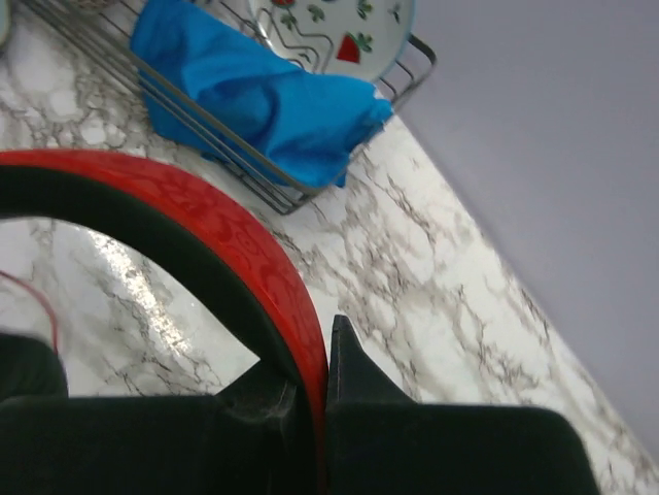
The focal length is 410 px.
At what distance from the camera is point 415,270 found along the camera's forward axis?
473mm

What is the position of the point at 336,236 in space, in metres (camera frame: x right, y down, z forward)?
(0.004, -0.015, 0.452)

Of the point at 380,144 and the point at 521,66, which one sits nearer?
the point at 521,66

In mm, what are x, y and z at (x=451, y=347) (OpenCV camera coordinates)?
(135, 110, 458)

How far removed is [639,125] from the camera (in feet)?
1.154

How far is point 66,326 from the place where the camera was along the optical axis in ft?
1.124

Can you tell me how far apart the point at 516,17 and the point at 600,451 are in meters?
0.499

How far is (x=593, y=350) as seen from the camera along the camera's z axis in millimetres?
510

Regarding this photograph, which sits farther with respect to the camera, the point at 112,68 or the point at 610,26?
the point at 112,68

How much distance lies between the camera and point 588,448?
478 mm

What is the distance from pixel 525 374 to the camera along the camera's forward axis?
480 mm

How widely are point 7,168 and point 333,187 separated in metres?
0.397

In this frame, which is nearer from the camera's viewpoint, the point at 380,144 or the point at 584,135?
the point at 584,135

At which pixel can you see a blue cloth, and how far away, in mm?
(258, 98), 343 mm

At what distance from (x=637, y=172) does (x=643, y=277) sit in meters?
0.117

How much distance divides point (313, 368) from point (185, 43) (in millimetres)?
362

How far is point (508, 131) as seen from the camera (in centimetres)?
45.2

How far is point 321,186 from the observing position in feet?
1.195
